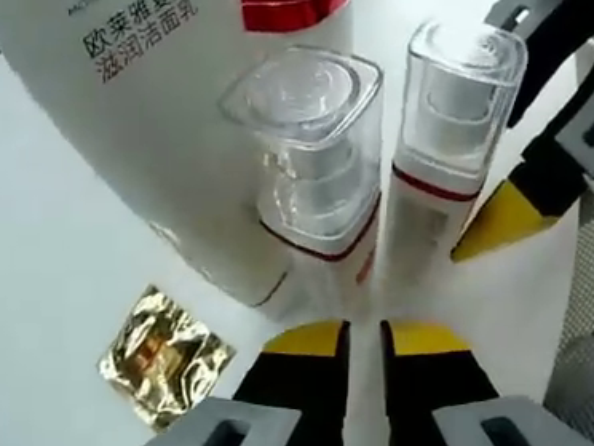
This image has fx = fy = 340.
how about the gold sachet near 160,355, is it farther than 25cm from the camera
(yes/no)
No
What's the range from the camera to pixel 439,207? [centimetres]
9.3
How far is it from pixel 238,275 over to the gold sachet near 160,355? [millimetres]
89
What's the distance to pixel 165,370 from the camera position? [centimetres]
15.4
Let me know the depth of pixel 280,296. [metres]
0.142
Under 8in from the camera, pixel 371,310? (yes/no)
Yes
